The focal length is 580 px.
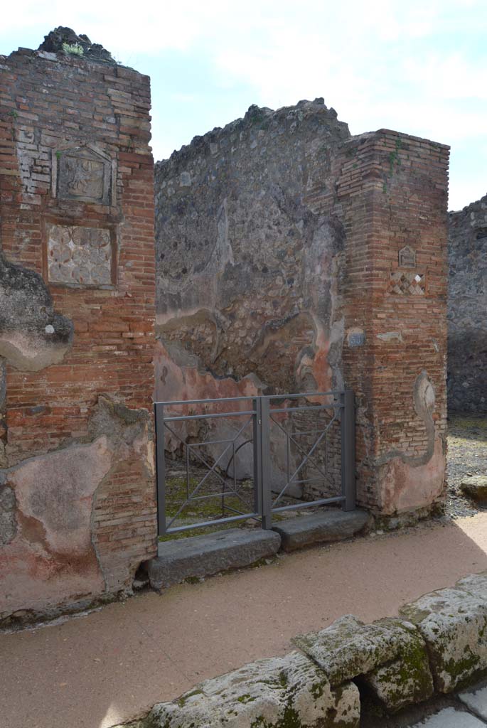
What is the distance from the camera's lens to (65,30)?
3994 mm

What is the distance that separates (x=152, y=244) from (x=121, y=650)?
8.47ft

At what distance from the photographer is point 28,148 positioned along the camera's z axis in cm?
367

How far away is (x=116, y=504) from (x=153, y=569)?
55 centimetres

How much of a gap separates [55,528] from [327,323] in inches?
124

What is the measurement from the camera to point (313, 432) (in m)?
5.66

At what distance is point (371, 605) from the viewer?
3943 millimetres

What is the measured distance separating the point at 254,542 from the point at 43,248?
106 inches

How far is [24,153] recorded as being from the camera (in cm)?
367

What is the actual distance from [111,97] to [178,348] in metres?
4.11

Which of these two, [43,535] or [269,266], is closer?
[43,535]

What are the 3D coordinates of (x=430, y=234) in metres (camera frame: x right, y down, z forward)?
(1.78, -1.24, 5.57)

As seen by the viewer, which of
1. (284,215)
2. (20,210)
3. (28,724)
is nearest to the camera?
(28,724)

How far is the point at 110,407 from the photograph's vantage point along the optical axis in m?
3.96

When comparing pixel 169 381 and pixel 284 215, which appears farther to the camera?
pixel 169 381

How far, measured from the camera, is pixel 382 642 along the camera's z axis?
9.79ft

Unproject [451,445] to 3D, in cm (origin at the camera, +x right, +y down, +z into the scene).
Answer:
(314, 123, 880)

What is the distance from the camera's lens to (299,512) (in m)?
5.64

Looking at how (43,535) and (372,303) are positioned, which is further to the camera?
(372,303)

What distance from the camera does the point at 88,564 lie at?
3895 millimetres

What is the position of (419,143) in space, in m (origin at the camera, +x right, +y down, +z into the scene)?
(1.64, -2.05, 5.43)

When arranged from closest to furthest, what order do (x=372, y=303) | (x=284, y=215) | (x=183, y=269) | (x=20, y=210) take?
1. (x=20, y=210)
2. (x=372, y=303)
3. (x=284, y=215)
4. (x=183, y=269)

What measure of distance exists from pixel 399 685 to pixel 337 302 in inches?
135
